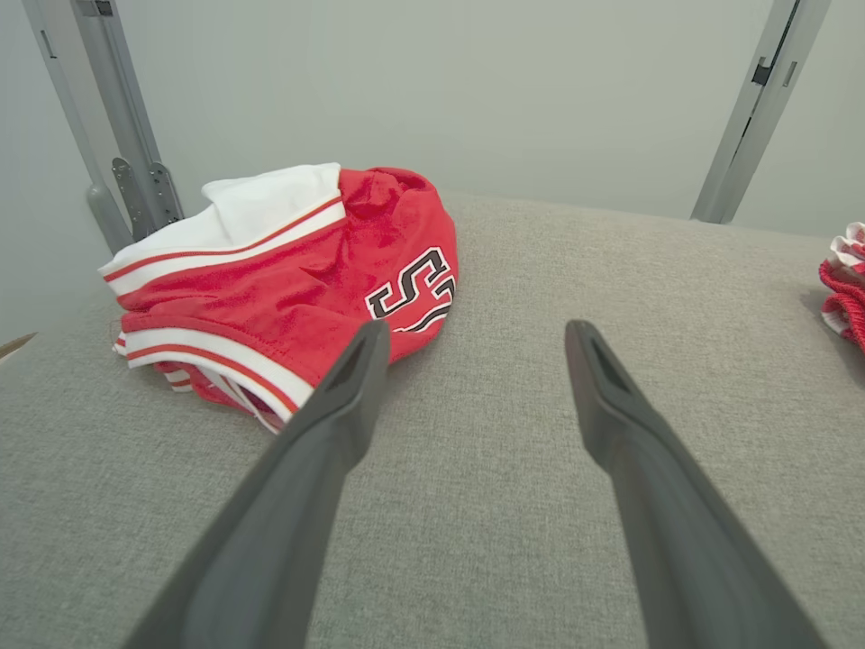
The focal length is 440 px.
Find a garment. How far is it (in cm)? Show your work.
Location: (314, 253)
Endpoints: (137, 366), (438, 195)
Apparent size = sqrt((438 - 137)^2 + (366 - 195)^2) = 346 px
Physical size ≈ 20.9 cm
Distance = focal length * physical size / apparent size = 440 * 20.9 / 346 = 26.6 cm
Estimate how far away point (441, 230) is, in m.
0.312
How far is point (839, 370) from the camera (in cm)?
26.7
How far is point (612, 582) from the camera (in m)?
0.173
